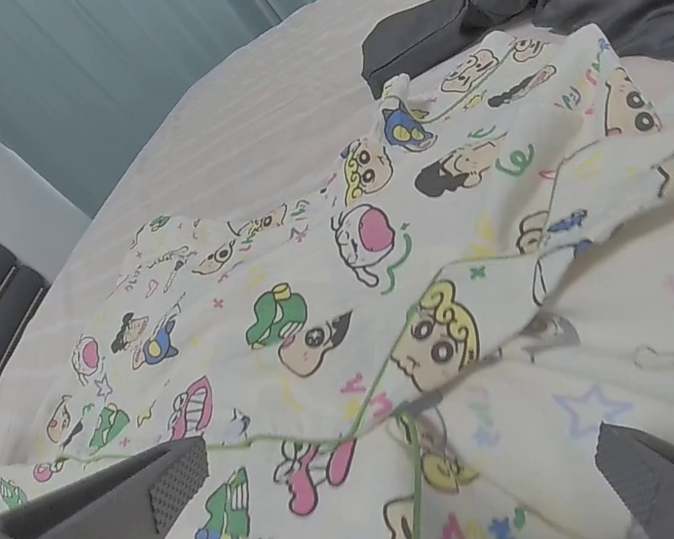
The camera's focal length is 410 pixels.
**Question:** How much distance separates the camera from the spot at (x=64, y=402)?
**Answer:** approx. 0.387 meters

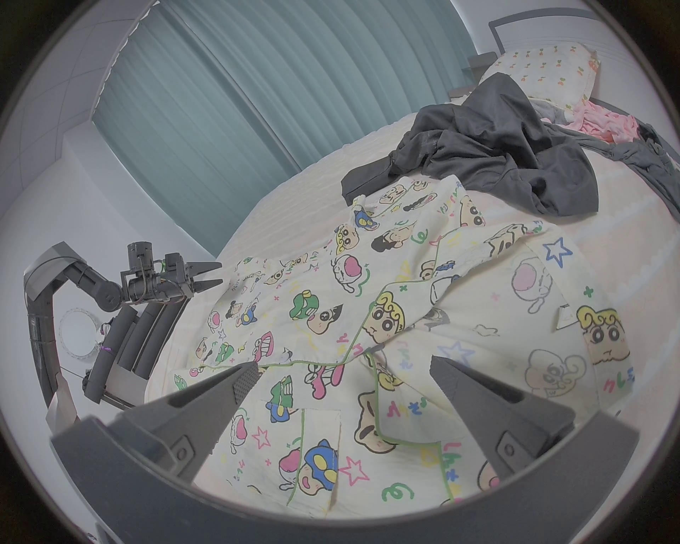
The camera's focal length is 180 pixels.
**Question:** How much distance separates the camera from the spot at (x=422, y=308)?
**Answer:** approx. 0.143 meters

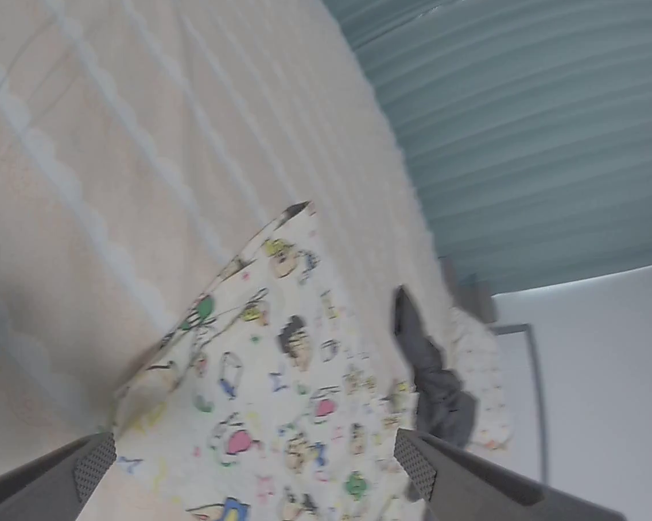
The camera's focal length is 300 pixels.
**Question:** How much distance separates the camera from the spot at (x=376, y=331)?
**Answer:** approx. 0.510 meters

